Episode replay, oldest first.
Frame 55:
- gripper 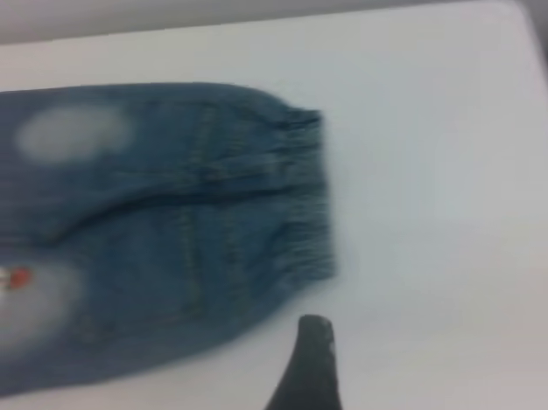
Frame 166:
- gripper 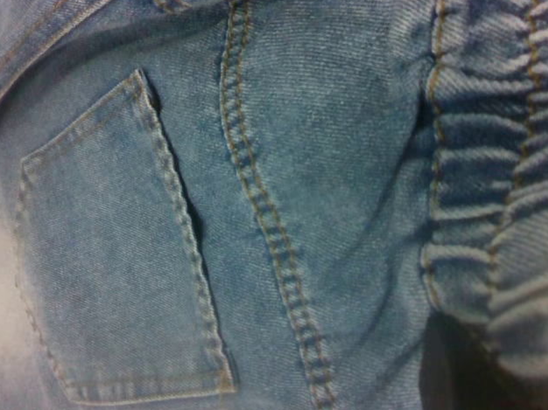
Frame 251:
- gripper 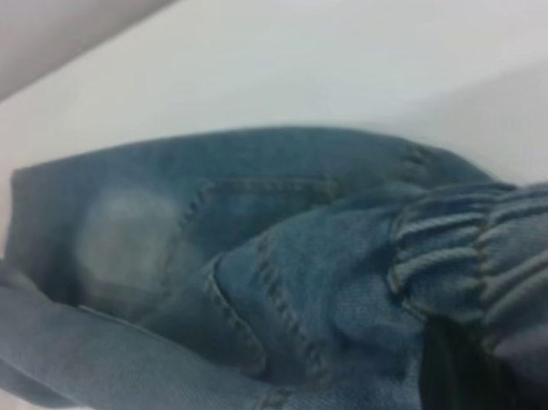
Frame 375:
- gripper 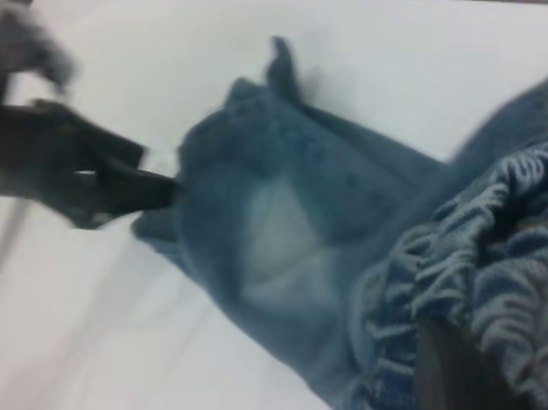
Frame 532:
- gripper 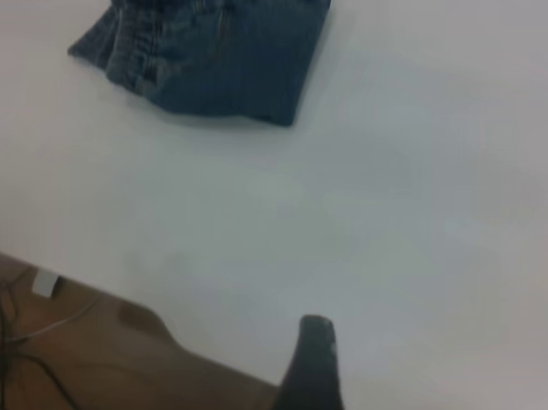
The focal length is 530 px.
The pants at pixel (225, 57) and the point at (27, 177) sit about 0.258m from each other.
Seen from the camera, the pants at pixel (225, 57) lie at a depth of 0.570m.
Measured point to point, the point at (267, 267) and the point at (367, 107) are 0.203m apart.
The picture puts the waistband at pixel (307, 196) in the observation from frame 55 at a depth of 0.512m.
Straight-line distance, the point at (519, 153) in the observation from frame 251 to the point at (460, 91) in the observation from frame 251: 0.040m.
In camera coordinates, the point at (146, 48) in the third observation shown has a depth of 0.420m.
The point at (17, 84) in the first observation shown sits 0.723m from the camera.
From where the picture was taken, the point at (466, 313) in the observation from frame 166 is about 0.123m away.
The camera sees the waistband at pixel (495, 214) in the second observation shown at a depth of 0.121m.
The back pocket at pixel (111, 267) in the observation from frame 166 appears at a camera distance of 0.222m.
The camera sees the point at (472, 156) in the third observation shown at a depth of 0.234m.
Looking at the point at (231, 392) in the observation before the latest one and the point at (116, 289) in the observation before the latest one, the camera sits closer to the point at (231, 392) in the observation before the latest one.
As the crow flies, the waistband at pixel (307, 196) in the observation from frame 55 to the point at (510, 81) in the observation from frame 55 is 0.257m.
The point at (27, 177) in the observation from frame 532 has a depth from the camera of 0.598m.
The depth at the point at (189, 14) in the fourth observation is 0.590m.
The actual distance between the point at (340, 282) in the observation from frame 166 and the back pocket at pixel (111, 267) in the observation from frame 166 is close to 0.113m.
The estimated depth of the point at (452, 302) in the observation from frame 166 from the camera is 0.126m.
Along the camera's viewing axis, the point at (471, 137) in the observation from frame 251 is 0.235m out.
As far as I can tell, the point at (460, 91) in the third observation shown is 0.241m from the camera.
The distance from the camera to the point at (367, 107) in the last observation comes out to 0.572m.
